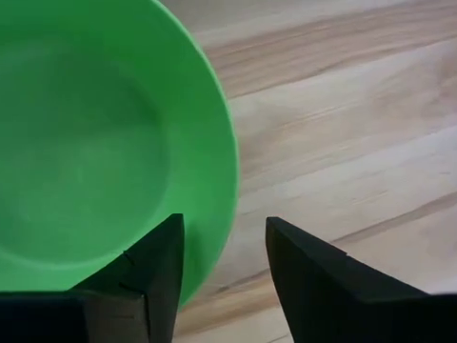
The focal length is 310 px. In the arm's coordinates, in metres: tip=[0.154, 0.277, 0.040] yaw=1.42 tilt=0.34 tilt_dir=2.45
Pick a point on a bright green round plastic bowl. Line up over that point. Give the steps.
Bright green round plastic bowl: at (63, 137)
Where the gripper would land: (226, 228)
Gap right in the picture ≈ -0.061 m
Gap up in the picture ≈ 0.033 m
Picture right, in the arm's axes = (cos(yaw), sin(yaw)) = (cos(1.42), sin(1.42)) = (0.150, 0.989)
Picture up, in the arm's axes = (-sin(yaw), cos(yaw)) = (-0.989, 0.150)
Move = gap right × picture right + gap up × picture up = -0.061 × (0.150, 0.989) + 0.033 × (-0.989, 0.150) = (-0.042, -0.055) m
Goal = tip + move = (0.154, 0.277) + (-0.042, -0.055) = (0.112, 0.222) m
Length of the move = √((-0.042)² + (-0.055)²) = 0.069 m
Lined up to begin with (within 0.02 m)? 0.069 ≥ 0.02, so no
